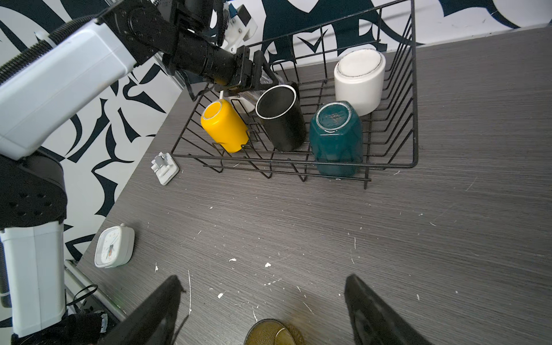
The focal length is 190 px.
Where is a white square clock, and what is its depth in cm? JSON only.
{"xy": [115, 246], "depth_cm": 48.3}
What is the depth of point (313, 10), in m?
0.490
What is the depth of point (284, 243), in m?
0.357
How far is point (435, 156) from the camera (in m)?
0.324
